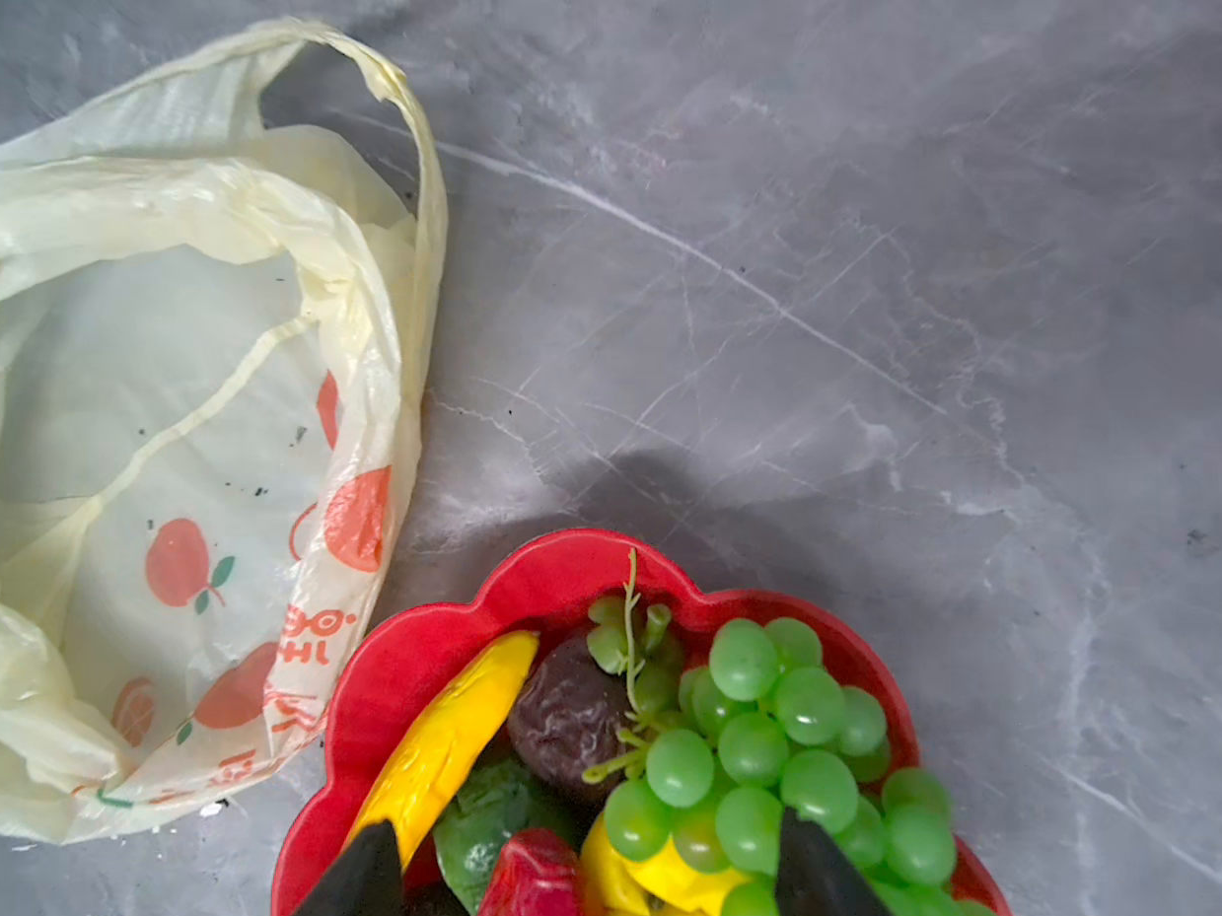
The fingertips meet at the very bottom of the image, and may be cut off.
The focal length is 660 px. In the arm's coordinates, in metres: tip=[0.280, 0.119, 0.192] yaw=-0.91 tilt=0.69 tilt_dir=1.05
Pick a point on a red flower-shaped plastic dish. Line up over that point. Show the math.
Red flower-shaped plastic dish: pixel (537, 593)
Spot straight below the gripper: (671, 741)
Error right in the picture ≈ -0.060 m
Error up in the picture ≈ 0.038 m
Picture right, in the arm's axes = (cos(yaw), sin(yaw)) = (cos(-0.91), sin(-0.91)) = (0.614, -0.790)
Picture up, in the arm's axes = (-sin(yaw), cos(yaw)) = (0.790, 0.614)
Move = error right * picture right + error up * picture up = -0.060 * (0.614, -0.790) + 0.038 * (0.790, 0.614) = (-0.007, 0.071) m
Goal = tip + move = (0.280, 0.119) + (-0.007, 0.071) = (0.273, 0.190) m
Length of the move = sqrt((-0.007)^2 + 0.071^2) = 0.071 m
Lined up before moving (within 0.02 m)? 0.071 >= 0.02, so no
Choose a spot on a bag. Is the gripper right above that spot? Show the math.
Bag: pixel (176, 458)
Spot straight below the gripper: (671, 741)
Error right in the picture ≈ -0.280 m
Error up in the picture ≈ 0.105 m
Picture right, in the arm's axes = (cos(yaw), sin(yaw)) = (cos(-0.91), sin(-0.91)) = (0.614, -0.790)
Picture up, in the arm's axes = (-sin(yaw), cos(yaw)) = (0.790, 0.614)
Move = error right * picture right + error up * picture up = -0.280 * (0.614, -0.790) + 0.105 * (0.790, 0.614) = (-0.089, 0.286) m
Goal = tip + move = (0.280, 0.119) + (-0.089, 0.286) = (0.191, 0.405) m
Length of the move = sqrt((-0.089)^2 + 0.286^2) = 0.300 m
Lined up (within 0.02 m)? 0.300 >= 0.02, so no
